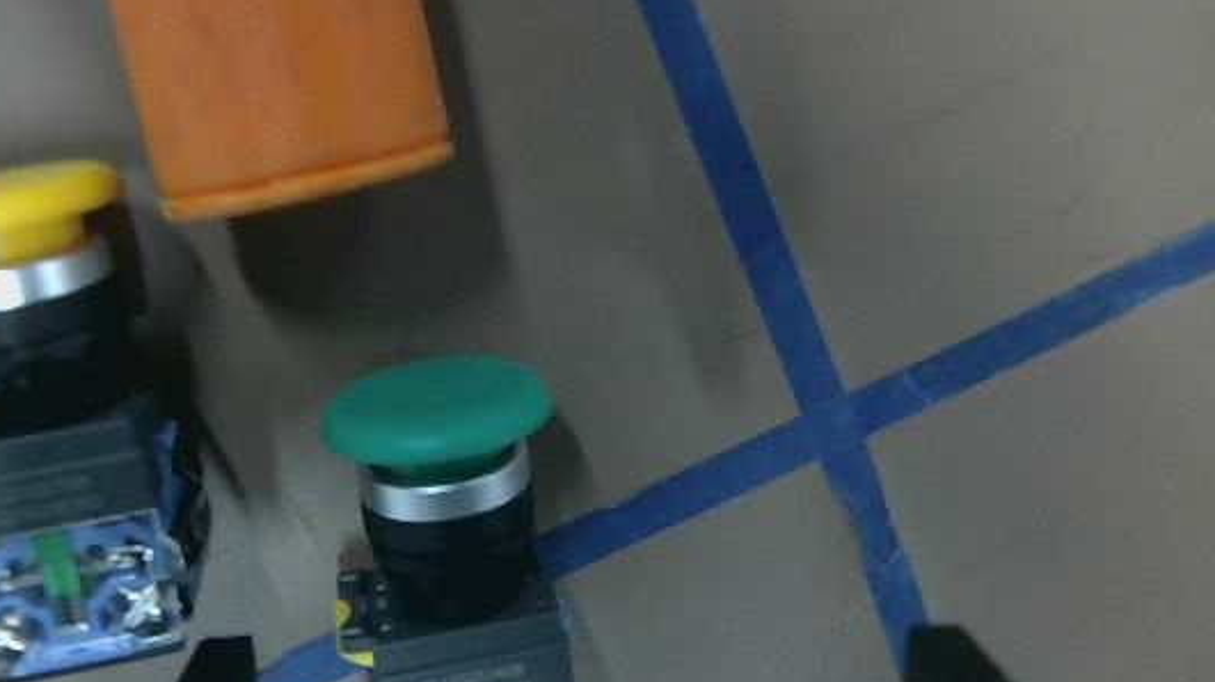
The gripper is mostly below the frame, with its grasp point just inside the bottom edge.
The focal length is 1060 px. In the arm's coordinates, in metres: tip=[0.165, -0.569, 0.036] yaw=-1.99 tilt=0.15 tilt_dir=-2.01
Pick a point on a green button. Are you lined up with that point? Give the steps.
Green button: pixel (447, 511)
Where the gripper would land: (546, 603)
Offset right in the image ≈ -0.016 m
Offset up in the image ≈ 0.018 m
Image right, in the arm's axes = (cos(yaw), sin(yaw)) = (cos(-1.99), sin(-1.99)) = (-0.407, -0.913)
Image up, in the arm's axes = (-sin(yaw), cos(yaw)) = (0.913, -0.407)
Move = offset right × image right + offset up × image up = -0.016 × (-0.407, -0.913) + 0.018 × (0.913, -0.407) = (0.023, 0.007) m
Target = tip + move = (0.165, -0.569) + (0.023, 0.007) = (0.188, -0.562) m
Distance to move = √(0.023² + 0.007²) = 0.024 m
Lined up (within 0.02 m)? 0.024 ≥ 0.02, so no
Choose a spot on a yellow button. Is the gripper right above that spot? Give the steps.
Yellow button: pixel (17, 385)
Where the gripper would land: (546, 603)
Offset right in the image ≈ -0.081 m
Offset up in the image ≈ 0.042 m
Image right, in the arm's axes = (cos(yaw), sin(yaw)) = (cos(-1.99), sin(-1.99)) = (-0.407, -0.913)
Image up, in the arm's axes = (-sin(yaw), cos(yaw)) = (0.913, -0.407)
Move = offset right × image right + offset up × image up = -0.081 × (-0.407, -0.913) + 0.042 × (0.913, -0.407) = (0.071, 0.057) m
Target = tip + move = (0.165, -0.569) + (0.071, 0.057) = (0.236, -0.512) m
Distance to move = √(0.071² + 0.057²) = 0.091 m
Lined up (within 0.02 m)? 0.091 ≥ 0.02, so no
